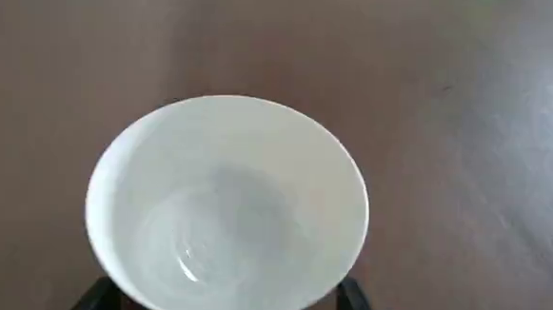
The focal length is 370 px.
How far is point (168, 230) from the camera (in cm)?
17.2
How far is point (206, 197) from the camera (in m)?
0.182
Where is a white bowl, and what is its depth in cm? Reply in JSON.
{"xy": [227, 206], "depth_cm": 18.2}
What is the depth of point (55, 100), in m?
0.249
